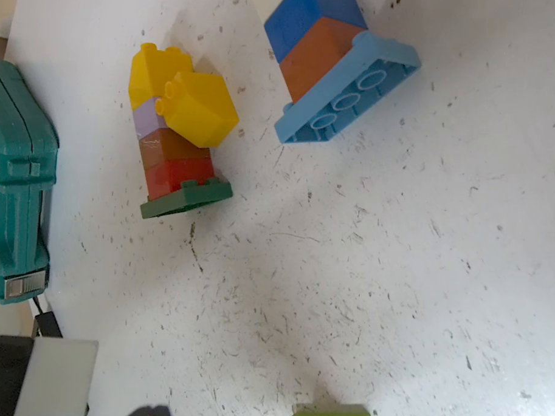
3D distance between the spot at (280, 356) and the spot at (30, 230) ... 42.6 centimeters
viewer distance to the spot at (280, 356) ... 26.4 centimeters
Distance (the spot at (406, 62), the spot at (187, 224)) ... 21.8 centimeters
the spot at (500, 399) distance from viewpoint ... 15.6 centimeters
